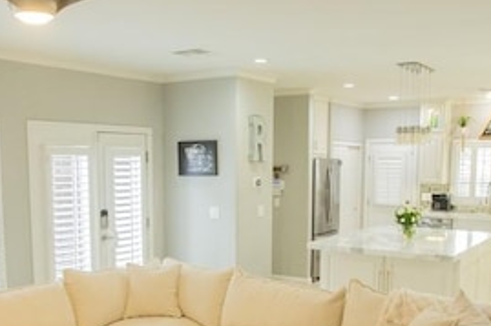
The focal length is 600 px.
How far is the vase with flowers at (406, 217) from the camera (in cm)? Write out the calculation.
Edges: (407, 201), (407, 237)
Real size ≈ 34.2 cm
Apparent size = 237 − 201 = 36 px
Depth = focal length × real size ÷ apparent size = 600 × 34.2 ÷ 36 = 570.0 cm
